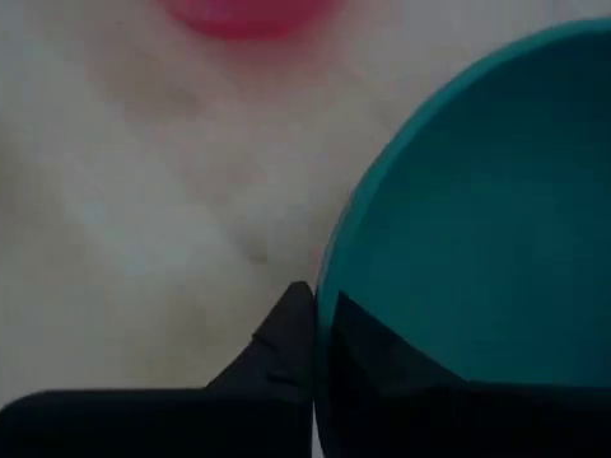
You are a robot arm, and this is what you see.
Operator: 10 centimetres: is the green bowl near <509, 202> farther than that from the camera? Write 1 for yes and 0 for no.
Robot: 1
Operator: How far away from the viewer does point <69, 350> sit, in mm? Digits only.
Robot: 164
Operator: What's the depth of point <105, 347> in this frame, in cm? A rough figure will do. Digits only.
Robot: 16
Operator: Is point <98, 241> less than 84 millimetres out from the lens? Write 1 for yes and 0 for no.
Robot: 0
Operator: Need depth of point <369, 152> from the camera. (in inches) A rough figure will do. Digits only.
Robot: 7
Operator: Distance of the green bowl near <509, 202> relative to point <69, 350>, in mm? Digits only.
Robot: 174
